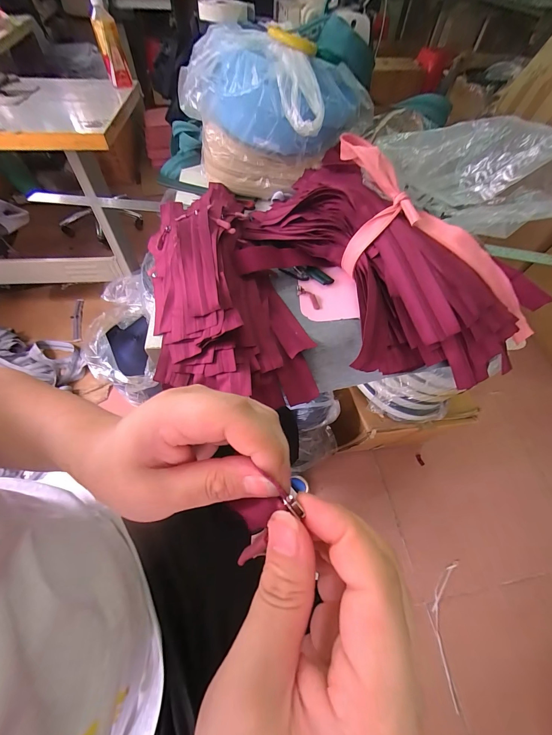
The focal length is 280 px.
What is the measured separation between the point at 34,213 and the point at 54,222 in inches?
3.52

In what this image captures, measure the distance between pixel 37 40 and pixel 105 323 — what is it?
4.722 feet

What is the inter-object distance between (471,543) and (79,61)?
2352mm

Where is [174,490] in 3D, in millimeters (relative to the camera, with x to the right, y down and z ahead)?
(-52, 63, 145)

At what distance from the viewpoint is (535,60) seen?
1.146 m

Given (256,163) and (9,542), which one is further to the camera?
(256,163)

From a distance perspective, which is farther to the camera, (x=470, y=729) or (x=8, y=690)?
(x=470, y=729)

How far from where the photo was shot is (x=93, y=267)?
1.066 metres

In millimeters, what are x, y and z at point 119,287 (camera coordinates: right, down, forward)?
(-586, -301, 1059)

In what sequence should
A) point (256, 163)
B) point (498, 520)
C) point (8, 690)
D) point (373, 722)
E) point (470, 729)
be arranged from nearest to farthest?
point (373, 722), point (8, 690), point (256, 163), point (470, 729), point (498, 520)

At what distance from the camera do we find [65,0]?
1118mm

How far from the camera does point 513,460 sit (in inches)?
41.11

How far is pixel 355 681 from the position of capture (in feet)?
0.300

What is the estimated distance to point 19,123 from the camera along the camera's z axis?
0.766 metres

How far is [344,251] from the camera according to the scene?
39.9 cm

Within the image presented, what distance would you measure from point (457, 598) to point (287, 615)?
102.3 cm

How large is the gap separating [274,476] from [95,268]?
4.060 feet

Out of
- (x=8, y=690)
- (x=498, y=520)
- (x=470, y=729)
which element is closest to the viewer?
(x=8, y=690)

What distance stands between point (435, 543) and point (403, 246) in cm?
94.3

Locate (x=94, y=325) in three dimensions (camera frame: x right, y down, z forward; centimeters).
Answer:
(-61.9, -14.3, 96.0)

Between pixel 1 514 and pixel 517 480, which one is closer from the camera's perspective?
pixel 1 514

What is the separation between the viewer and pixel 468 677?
0.712 metres

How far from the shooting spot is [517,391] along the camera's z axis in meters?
1.158
